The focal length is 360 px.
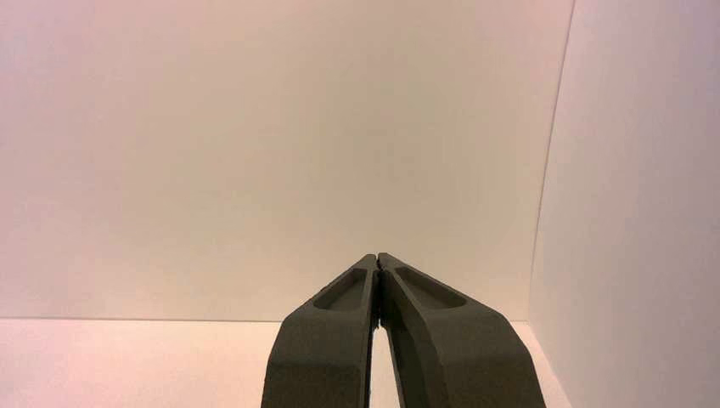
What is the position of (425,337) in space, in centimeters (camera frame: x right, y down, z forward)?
(1.5, 2.8, 7.7)

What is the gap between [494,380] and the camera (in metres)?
0.069

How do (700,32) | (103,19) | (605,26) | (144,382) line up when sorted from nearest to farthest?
(700,32) < (605,26) < (103,19) < (144,382)

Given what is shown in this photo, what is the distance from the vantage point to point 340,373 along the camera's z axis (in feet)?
0.228

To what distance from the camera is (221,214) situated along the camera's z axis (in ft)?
1.737

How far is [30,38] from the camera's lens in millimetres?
457

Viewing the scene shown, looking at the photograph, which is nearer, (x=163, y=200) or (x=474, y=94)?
(x=474, y=94)

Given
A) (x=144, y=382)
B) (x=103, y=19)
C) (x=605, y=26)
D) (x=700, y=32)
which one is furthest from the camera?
(x=144, y=382)

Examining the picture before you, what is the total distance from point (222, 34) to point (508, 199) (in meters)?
0.440

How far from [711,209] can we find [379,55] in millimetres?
362

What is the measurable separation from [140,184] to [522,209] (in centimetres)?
55.1

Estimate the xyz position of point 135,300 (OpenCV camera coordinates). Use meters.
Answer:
(-0.357, 0.154, 0.584)

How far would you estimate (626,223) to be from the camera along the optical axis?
375mm

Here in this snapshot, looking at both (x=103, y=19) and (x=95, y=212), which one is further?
(x=95, y=212)

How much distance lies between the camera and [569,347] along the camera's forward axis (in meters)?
0.464

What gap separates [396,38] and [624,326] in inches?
16.43

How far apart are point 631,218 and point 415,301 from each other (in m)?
0.388

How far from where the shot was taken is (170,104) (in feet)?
1.570

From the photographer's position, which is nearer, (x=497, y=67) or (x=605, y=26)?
(x=605, y=26)

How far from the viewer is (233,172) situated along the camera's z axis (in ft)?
1.665

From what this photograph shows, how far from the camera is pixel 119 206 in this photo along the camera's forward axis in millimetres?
530

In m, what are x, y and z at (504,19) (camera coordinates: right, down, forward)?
(0.185, -0.229, 0.441)

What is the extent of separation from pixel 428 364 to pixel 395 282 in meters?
0.034
